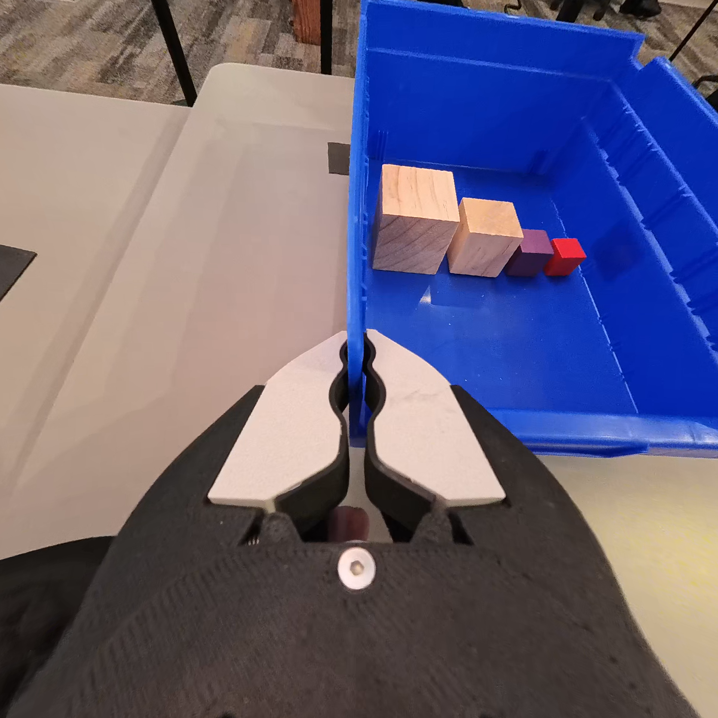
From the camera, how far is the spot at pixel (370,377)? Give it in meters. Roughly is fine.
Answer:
Around 0.10 m
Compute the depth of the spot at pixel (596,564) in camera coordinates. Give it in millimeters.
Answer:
Around 53 mm
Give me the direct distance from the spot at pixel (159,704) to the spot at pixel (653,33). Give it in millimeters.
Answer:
Around 4695 mm
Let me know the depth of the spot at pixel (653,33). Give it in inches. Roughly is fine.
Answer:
Around 104 in
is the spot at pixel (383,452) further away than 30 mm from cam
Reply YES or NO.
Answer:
YES
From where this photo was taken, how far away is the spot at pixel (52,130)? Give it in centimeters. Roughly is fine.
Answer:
Around 34 cm
